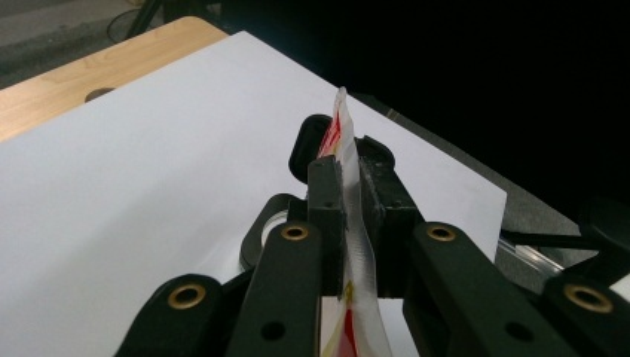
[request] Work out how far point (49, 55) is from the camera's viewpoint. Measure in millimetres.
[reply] Roughly 1255 mm from the viewpoint.
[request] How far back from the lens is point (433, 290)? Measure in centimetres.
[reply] It's about 6 cm away.
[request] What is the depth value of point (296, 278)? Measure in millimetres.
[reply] The camera is 61 mm from point (296, 278).
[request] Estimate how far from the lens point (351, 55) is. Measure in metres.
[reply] Its depth is about 0.96 m.
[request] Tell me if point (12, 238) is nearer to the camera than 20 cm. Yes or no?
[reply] no
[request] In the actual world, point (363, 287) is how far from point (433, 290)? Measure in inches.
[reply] Straight line: 1 in.
